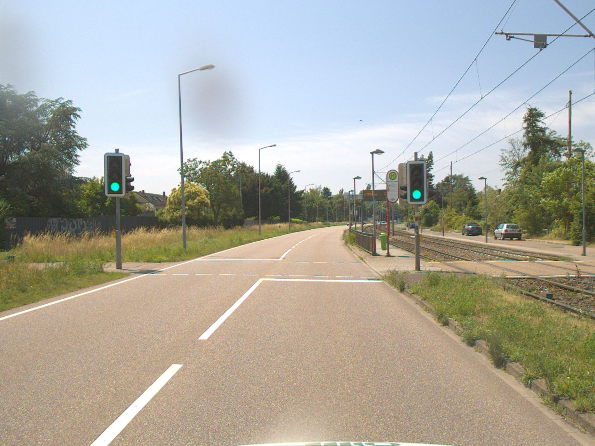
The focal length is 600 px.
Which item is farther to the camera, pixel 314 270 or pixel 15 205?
pixel 15 205

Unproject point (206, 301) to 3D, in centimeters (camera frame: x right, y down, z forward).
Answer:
(-174, 145, 1166)

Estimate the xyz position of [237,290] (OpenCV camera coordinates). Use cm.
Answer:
(-134, 145, 1350)

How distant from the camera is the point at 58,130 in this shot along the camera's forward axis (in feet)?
140

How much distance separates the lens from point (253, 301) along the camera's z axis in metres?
11.7

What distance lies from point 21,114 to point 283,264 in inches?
1052

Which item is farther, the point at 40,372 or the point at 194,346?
the point at 194,346

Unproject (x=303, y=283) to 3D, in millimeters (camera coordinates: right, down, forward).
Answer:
(154, 1466, 15172)

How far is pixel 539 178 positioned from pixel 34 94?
1661 inches

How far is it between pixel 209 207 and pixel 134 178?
58.7 metres

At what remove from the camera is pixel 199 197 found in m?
64.3

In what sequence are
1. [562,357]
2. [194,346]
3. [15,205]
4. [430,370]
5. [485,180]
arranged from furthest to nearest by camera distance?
[485,180] → [15,205] → [194,346] → [430,370] → [562,357]

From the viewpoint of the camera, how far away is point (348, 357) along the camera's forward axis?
6730mm

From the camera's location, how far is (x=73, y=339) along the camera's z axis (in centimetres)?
799

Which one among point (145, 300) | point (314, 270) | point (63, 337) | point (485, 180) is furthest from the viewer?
point (485, 180)

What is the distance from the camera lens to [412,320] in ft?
31.2

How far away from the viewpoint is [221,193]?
7764cm

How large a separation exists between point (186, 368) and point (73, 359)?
59.0 inches

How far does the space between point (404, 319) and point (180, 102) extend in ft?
72.3

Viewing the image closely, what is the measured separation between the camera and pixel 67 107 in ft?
142

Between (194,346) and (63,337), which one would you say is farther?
(63,337)

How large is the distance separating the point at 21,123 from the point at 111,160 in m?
25.1

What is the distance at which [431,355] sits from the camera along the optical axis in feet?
22.8
